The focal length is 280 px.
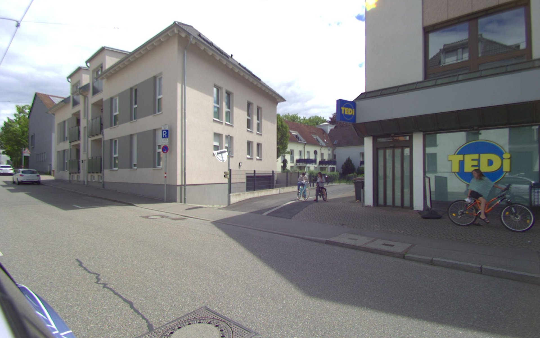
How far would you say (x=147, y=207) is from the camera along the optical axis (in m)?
12.5

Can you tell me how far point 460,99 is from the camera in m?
7.61

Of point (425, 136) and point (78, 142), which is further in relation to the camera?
point (78, 142)

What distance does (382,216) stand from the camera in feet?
28.2

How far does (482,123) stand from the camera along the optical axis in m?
7.92

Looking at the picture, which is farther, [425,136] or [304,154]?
[304,154]

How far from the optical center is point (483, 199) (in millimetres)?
6703

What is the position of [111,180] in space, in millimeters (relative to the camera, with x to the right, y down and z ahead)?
(-10787, 811, 19649)

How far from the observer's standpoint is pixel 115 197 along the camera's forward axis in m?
15.8

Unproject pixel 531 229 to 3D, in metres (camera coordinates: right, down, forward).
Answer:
(5.91, 1.34, 6.24)

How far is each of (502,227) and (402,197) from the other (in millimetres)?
3187

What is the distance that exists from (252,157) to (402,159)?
43.3 feet

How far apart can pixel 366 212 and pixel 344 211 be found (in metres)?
0.72

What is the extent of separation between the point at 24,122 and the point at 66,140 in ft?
150

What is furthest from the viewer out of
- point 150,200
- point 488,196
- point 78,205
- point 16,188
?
point 16,188

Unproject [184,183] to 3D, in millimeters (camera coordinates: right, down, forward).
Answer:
(-4114, 764, 14149)

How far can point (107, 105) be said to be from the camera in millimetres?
20412

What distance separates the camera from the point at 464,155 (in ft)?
27.6

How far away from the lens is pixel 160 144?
1542cm

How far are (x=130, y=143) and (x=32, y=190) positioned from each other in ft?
31.8

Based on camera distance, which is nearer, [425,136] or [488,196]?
[488,196]

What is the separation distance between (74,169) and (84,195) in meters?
9.53

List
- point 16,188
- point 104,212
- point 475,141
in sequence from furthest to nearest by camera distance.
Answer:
1. point 16,188
2. point 104,212
3. point 475,141
